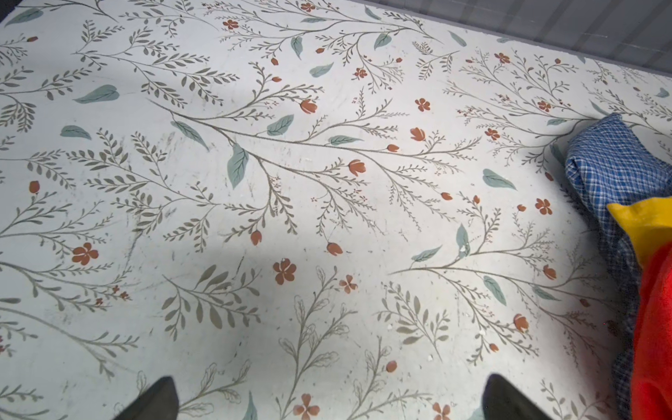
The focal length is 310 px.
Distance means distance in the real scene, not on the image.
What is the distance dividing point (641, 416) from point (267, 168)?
0.267 metres

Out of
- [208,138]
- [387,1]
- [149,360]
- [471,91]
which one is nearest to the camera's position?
[149,360]

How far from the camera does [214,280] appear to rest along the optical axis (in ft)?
0.660

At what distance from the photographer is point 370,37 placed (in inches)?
13.91

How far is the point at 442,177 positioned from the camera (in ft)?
0.907

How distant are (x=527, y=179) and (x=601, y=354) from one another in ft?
0.466

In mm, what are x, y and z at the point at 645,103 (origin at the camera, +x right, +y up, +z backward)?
(377, 121, -386)

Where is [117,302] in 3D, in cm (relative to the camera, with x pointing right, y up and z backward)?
(-13.5, -5.3, -18.5)

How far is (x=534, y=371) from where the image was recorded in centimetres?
21.0

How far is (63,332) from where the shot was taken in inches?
6.80

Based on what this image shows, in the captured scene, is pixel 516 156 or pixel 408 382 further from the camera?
pixel 516 156

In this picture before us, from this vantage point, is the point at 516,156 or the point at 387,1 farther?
the point at 387,1

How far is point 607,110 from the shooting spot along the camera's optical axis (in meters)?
0.365

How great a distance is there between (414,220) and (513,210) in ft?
0.309

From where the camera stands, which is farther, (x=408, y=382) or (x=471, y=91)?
(x=471, y=91)

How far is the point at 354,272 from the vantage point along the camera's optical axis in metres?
0.221

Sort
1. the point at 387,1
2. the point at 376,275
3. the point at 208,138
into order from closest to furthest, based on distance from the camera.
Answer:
the point at 376,275 → the point at 208,138 → the point at 387,1

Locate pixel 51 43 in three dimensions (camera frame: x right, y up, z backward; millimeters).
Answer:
(-251, 137, -269)

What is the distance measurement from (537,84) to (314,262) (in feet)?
1.101

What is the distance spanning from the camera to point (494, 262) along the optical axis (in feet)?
0.803

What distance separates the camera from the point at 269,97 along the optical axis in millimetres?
285

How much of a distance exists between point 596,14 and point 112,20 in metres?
0.572

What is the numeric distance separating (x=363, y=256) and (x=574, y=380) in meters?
0.164
